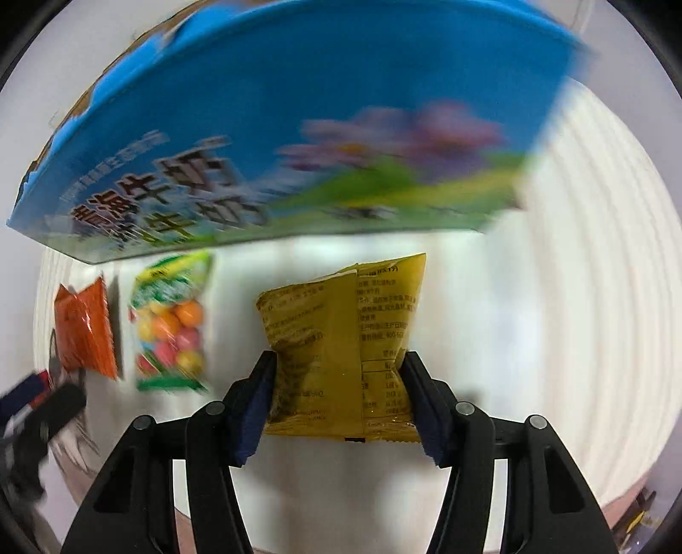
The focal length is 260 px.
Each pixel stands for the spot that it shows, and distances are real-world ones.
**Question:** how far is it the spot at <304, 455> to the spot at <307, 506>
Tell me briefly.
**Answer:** About 3.7 centimeters, straight-line.

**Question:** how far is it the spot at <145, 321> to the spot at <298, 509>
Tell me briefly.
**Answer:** About 14.8 centimeters, straight-line.

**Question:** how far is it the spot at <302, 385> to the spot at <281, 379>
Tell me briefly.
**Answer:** About 1.0 centimeters, straight-line.

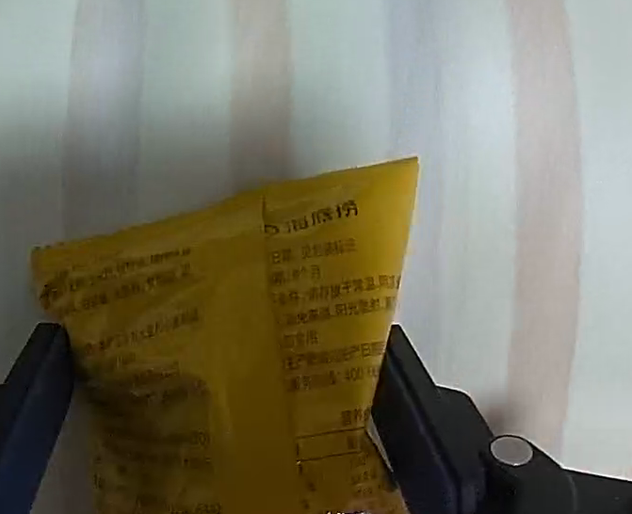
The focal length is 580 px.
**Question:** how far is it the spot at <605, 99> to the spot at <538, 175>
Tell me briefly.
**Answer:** About 2.3 centimeters, straight-line.

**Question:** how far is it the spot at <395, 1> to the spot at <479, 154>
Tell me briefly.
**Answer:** About 3.4 centimeters, straight-line.

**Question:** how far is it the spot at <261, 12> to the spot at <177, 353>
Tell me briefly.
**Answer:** About 6.5 centimeters, straight-line.

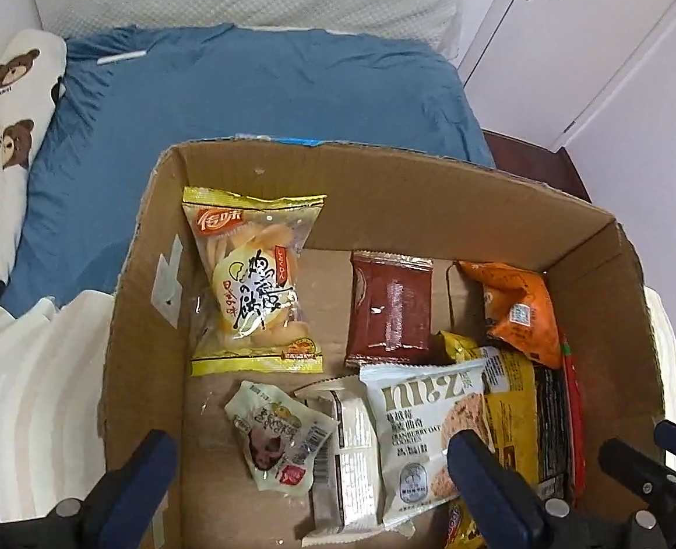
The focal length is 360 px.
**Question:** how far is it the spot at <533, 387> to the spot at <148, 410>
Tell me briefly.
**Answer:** About 24.7 centimeters, straight-line.

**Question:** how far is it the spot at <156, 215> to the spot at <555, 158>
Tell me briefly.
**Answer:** About 233.3 centimeters, straight-line.

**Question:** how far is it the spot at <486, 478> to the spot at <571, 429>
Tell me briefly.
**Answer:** About 19.0 centimeters, straight-line.

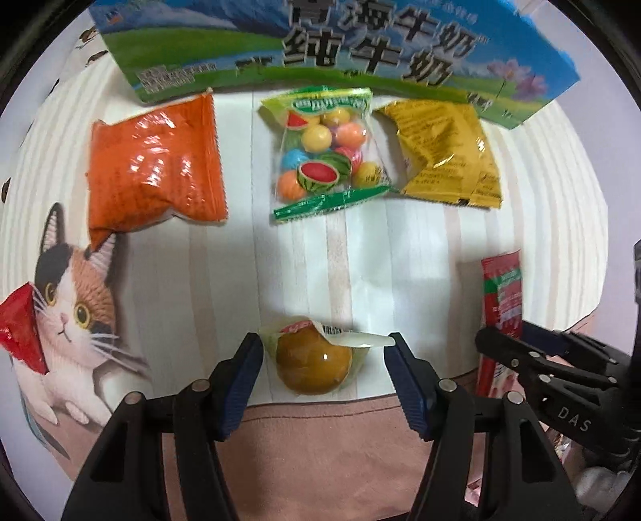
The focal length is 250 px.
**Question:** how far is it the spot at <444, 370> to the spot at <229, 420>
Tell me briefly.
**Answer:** About 13.7 centimeters, straight-line.

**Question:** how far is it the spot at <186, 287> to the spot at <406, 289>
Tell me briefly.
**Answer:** About 12.5 centimeters, straight-line.

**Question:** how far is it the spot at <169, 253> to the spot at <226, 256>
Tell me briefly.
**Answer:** About 3.6 centimeters, straight-line.

